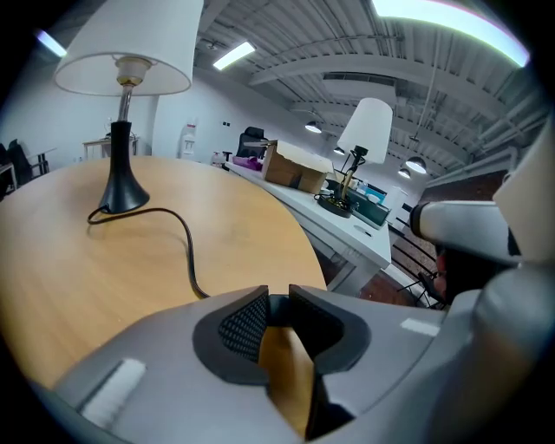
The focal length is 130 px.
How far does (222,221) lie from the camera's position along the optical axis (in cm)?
21.1

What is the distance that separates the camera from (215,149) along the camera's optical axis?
328.5 cm

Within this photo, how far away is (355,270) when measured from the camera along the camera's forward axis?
1.013ft

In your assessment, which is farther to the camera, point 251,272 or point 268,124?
point 268,124

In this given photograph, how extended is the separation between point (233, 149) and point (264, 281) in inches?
172.63

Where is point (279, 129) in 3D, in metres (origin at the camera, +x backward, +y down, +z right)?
(-4.213, -3.338, 0.112)

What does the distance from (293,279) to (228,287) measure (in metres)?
0.08

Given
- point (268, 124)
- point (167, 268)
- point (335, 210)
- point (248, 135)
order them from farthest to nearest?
point (268, 124), point (248, 135), point (335, 210), point (167, 268)

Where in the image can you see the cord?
[190,247]

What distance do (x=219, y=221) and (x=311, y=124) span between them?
4307mm

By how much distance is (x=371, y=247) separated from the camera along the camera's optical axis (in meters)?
0.27

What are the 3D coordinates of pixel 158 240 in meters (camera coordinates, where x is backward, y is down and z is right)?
(-0.129, 0.025, -0.147)

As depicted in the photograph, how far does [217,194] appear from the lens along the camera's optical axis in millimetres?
296

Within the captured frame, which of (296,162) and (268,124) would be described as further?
(268,124)

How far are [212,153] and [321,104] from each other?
3.69m

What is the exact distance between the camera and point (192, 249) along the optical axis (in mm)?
132

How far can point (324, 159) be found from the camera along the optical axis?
0.49 metres

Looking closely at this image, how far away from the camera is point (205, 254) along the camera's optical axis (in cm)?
14.2
